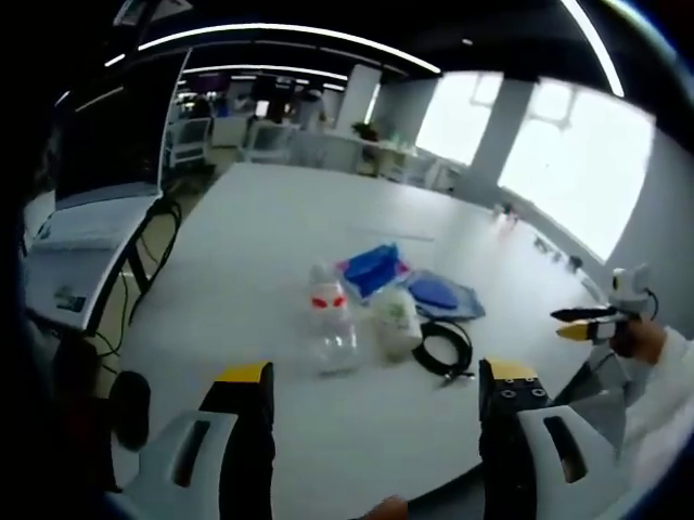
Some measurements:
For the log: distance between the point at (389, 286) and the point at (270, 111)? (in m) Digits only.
2.032
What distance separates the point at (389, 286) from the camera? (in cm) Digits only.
41.8
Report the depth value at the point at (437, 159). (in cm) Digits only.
287.1
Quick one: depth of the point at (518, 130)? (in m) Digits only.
2.122
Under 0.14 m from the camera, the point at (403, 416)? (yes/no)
no
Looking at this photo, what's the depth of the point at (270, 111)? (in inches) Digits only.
61.4
